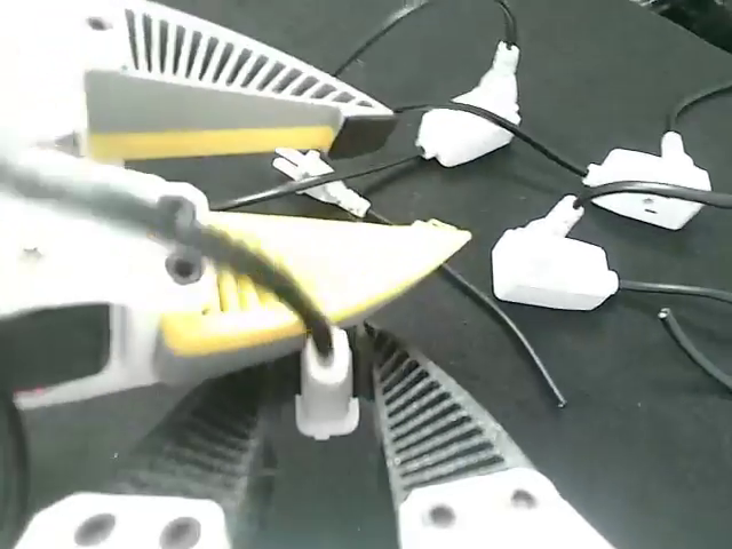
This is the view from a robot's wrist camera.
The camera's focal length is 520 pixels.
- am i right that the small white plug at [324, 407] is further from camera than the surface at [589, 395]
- no
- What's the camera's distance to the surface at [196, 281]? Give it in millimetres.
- That's 77 mm.
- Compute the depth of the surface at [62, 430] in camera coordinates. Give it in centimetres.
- Close to 19.8 cm.
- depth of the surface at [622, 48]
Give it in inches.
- 14.1 in from the camera.
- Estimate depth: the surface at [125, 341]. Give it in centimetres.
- Somewhere near 7.9 cm.
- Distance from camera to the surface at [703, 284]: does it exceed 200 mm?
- yes
